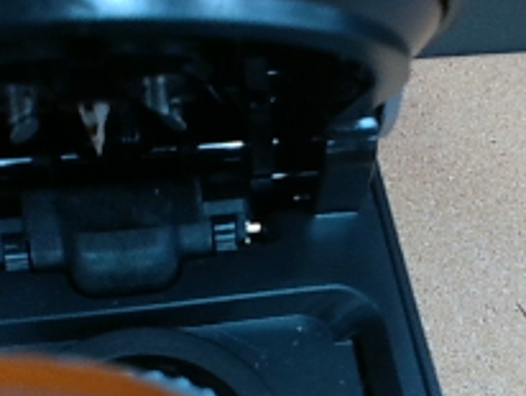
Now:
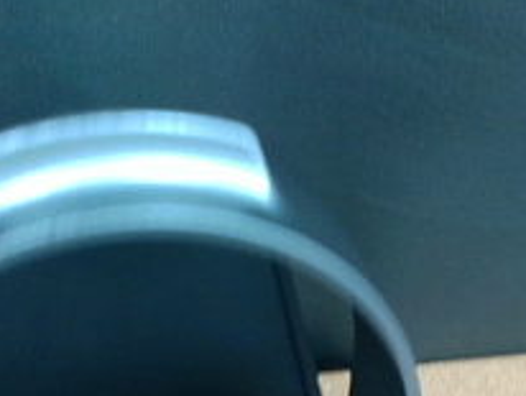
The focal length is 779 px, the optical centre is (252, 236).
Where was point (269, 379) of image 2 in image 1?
out of view
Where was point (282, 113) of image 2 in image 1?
out of view
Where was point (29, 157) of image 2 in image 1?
out of view
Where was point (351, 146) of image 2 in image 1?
out of view
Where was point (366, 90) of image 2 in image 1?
out of view
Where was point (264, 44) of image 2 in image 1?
out of view
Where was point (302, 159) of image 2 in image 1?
out of view
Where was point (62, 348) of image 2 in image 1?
out of view
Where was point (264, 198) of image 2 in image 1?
out of view
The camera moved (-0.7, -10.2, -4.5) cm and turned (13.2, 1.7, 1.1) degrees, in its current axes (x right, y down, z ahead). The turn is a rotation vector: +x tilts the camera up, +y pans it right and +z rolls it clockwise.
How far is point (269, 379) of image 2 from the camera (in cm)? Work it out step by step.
Match in image 1: out of view, so can't triangulate
Estimated depth: about 25.0 cm
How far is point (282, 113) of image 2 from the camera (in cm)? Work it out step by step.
Match in image 1: out of view, so can't triangulate
Estimated depth: about 42.1 cm
